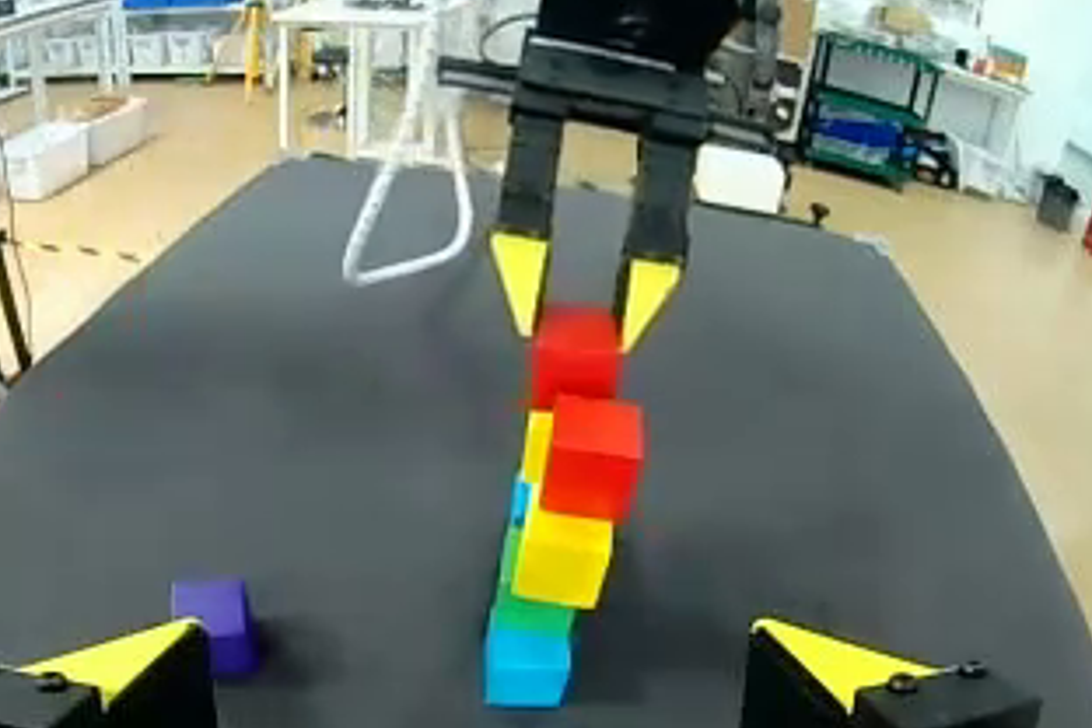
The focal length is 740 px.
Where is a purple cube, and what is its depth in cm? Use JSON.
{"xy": [197, 600], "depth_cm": 27.1}
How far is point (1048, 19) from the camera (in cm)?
343.3
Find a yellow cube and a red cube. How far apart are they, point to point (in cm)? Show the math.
Yellow cube: at (565, 558), depth ≈ 24.3 cm
Red cube: at (596, 453), depth ≈ 23.5 cm
Gap in the image plane ≈ 3.8 cm
Depth gap = 24.3 - 23.5 = 0.8 cm
Straight-line distance = √(gap in the image plane² + depth gap²) = √(3.8² + 0.8²) = 3.9 cm
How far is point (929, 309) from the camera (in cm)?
239.6
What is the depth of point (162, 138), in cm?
320.4
